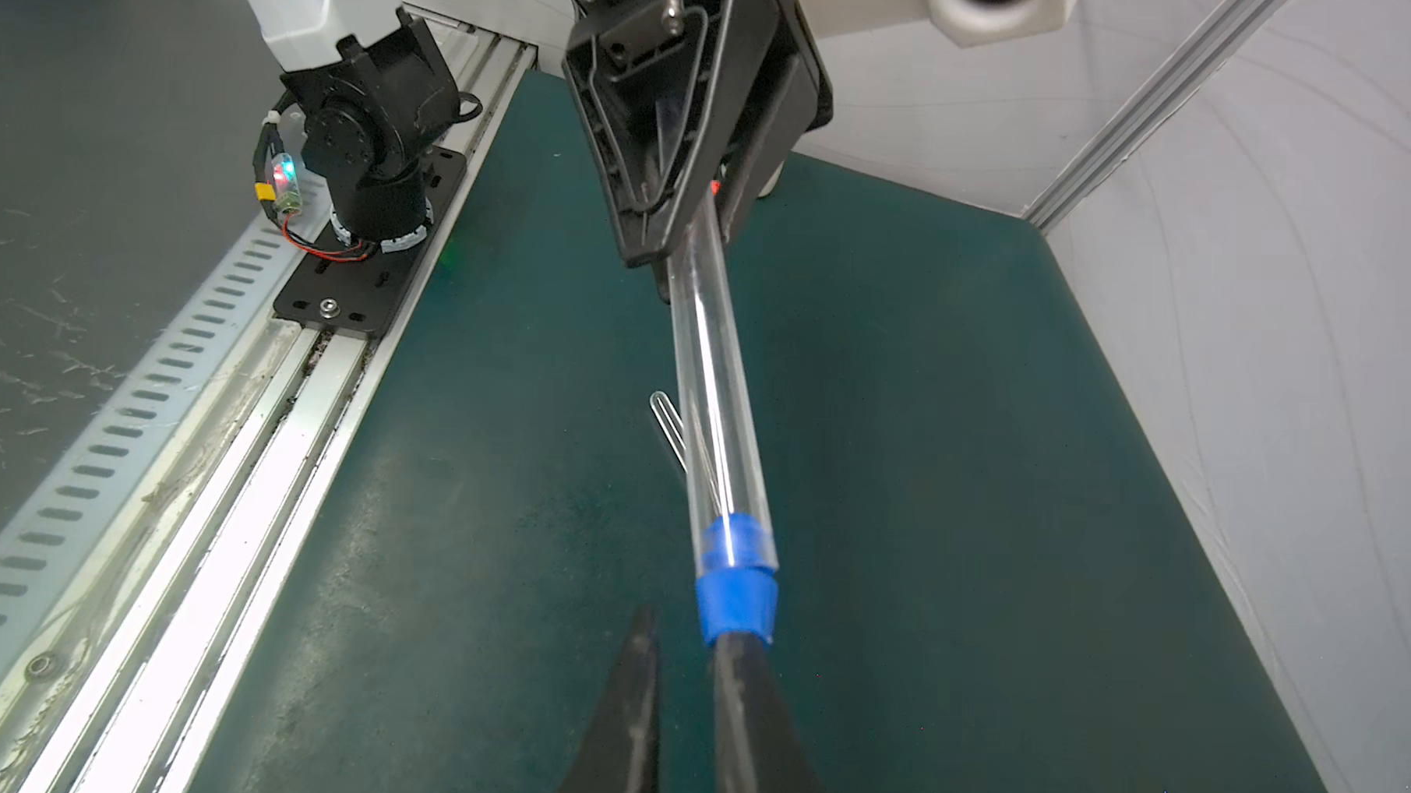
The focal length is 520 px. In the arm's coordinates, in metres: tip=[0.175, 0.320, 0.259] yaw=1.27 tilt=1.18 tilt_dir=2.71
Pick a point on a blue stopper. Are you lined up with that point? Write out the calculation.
Blue stopper: pixel (734, 593)
Going straight down, the gripper lands at: (533, 745)
Error right in the image: about 0.005 m
Error up in the image: about 0.005 m
Image right, in the arm's axes = (cos(yaw), sin(yaw)) = (cos(1.27), sin(1.27)) = (0.296, 0.955)
Image up, in the arm's axes = (-sin(yaw), cos(yaw)) = (-0.955, 0.296)
Move = error right * image right + error up * image up = 0.005 * (0.296, 0.955) + 0.005 * (-0.955, 0.296) = (-0.003, 0.006) m
New position = tip + move = (0.175, 0.320) + (-0.003, 0.006) = (0.172, 0.326) m
Distance to move = sqrt((-0.003)^2 + 0.006^2) = 0.007 m
Lined up (within 0.02 m)? 0.007 < 0.02, so yes
